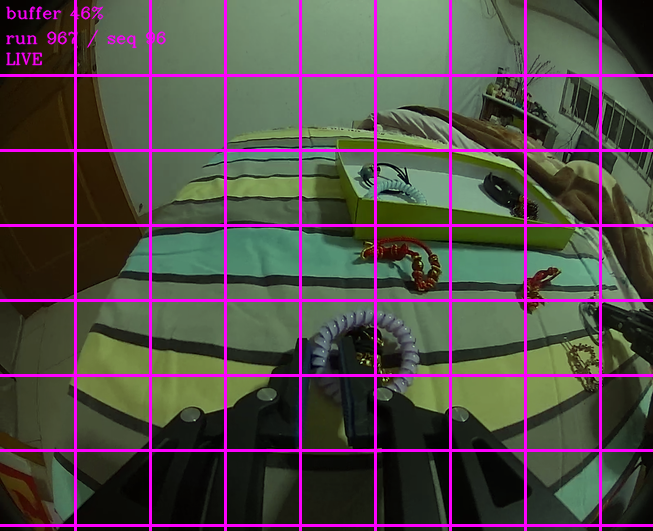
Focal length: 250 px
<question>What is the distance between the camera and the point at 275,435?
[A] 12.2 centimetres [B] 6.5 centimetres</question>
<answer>B</answer>
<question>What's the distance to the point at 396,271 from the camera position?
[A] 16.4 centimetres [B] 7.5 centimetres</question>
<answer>A</answer>
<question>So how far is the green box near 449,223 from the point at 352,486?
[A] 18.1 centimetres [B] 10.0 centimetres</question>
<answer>A</answer>
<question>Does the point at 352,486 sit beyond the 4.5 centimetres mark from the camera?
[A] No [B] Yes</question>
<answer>B</answer>
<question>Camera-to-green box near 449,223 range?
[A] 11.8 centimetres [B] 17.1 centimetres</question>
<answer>B</answer>
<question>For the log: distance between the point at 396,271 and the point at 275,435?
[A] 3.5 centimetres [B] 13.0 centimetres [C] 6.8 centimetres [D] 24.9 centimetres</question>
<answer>B</answer>
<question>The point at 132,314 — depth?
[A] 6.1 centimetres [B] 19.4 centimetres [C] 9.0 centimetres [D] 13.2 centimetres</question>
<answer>D</answer>
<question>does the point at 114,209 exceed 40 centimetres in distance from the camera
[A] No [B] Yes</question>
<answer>B</answer>
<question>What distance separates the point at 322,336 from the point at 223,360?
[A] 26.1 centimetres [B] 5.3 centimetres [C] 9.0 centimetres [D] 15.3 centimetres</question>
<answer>B</answer>
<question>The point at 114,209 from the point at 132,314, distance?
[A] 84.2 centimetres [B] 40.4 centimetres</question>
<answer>A</answer>
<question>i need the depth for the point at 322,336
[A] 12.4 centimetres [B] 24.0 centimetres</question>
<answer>A</answer>
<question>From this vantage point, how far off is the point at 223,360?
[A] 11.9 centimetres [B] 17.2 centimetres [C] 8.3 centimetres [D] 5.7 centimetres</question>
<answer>A</answer>
